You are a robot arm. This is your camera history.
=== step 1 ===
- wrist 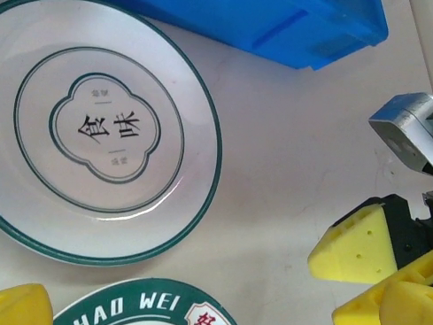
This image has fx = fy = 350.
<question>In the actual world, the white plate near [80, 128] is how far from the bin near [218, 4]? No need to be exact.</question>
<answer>I'd say 145mm.</answer>
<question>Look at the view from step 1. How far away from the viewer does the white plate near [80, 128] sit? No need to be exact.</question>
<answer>Somewhere near 223mm.</answer>
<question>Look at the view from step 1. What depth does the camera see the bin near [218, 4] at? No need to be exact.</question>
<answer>275mm, roughly.</answer>
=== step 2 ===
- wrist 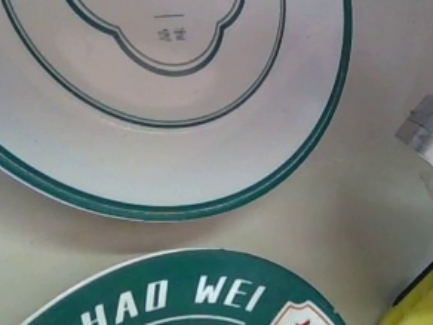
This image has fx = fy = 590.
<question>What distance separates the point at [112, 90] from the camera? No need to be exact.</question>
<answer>Estimated at 200mm.</answer>
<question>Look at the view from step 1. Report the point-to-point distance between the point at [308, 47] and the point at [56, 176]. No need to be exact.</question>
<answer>Roughly 267mm.</answer>
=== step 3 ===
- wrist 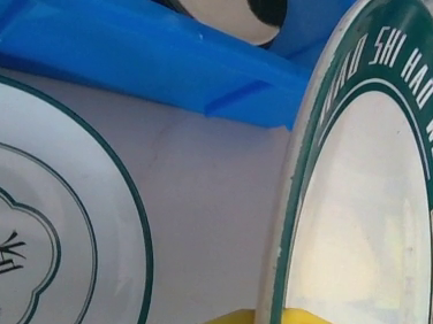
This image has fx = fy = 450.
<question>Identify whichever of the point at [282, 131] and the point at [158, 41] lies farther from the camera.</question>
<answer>The point at [282, 131] is the more distant one.</answer>
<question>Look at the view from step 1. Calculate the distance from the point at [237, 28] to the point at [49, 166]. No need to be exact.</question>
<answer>It comes to 201mm.</answer>
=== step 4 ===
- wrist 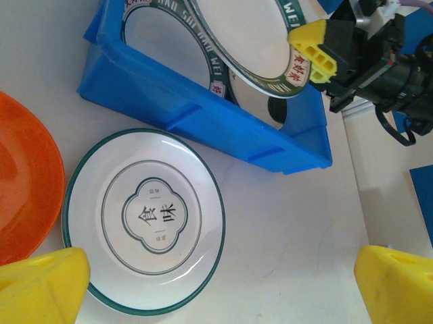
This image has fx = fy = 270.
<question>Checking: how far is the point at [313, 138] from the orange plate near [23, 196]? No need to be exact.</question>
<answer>About 391mm apart.</answer>
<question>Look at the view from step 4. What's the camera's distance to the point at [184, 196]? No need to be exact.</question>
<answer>The depth is 308mm.</answer>
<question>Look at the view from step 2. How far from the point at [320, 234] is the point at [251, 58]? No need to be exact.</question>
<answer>Somewhere around 82mm.</answer>
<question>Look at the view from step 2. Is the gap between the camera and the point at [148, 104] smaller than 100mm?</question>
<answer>no</answer>
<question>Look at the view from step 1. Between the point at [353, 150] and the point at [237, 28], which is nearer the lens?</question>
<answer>The point at [237, 28] is nearer.</answer>
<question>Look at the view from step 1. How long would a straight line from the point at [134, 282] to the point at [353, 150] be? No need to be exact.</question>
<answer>334mm</answer>
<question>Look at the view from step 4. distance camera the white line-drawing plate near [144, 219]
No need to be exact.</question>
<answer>It's 264mm away.</answer>
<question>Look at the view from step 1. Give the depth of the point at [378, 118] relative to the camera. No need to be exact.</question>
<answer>The point at [378, 118] sits about 194mm away.</answer>
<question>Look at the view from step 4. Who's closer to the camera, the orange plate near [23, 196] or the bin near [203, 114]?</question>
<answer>The orange plate is closer.</answer>
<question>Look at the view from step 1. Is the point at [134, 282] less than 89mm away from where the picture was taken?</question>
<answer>no</answer>
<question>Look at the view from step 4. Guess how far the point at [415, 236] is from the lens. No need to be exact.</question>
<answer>Looks like 687mm.</answer>
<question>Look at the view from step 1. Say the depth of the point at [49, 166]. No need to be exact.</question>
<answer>The camera is 205mm from the point at [49, 166].</answer>
